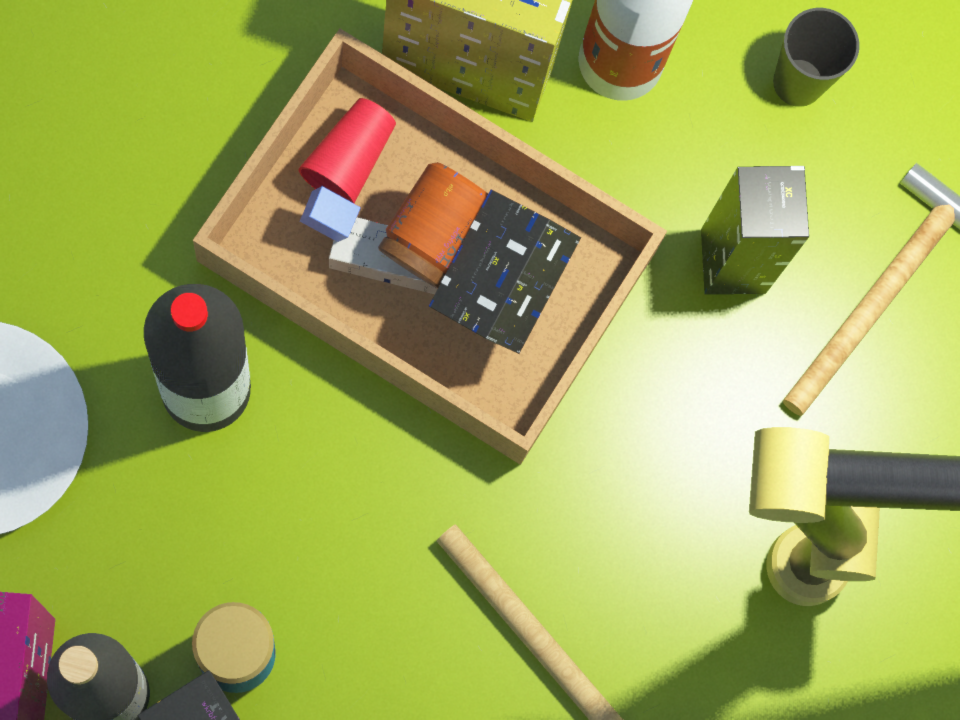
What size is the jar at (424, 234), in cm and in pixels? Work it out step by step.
Actual span ≈ 10.3 cm
Edges: (405, 268), (461, 175)
Span in the image = sqrt((461 - 405)^2 + (268 - 175)^2) = 109 px
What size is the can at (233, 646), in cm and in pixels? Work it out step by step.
Actual span ≈ 8.6 cm
Edges: (225, 603), (242, 691)
Span in the image = sqrt((242 - 225)^2 + (691 - 603)^2) = 90 px
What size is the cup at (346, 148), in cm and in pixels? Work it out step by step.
Actual span ≈ 10.0 cm
Edges: (326, 187), (371, 101)
Span in the image = sqrt((371 - 326)^2 + (187 - 101)^2) = 97 px
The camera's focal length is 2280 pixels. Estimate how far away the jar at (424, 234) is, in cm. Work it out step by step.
Depth = focal length * actual span / span in the image = 2280 * 10.3 / 109 = 215.4 cm
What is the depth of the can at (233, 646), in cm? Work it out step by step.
Depth = focal length * actual span / span in the image = 2280 * 8.6 / 90 = 217.9 cm
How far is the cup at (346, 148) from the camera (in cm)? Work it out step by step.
Depth = focal length * actual span / span in the image = 2280 * 10.0 / 97 = 235.1 cm
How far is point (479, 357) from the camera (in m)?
2.255
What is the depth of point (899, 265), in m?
2.285
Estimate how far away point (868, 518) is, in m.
2.046
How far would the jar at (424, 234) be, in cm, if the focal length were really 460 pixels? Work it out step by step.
Depth = focal length * actual span / span in the image = 460 * 10.3 / 109 = 43.5 cm
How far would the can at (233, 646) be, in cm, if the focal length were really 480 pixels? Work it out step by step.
Depth = focal length * actual span / span in the image = 480 * 8.6 / 90 = 45.9 cm
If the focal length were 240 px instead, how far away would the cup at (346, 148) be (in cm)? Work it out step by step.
Depth = focal length * actual span / span in the image = 240 * 10.0 / 97 = 24.7 cm
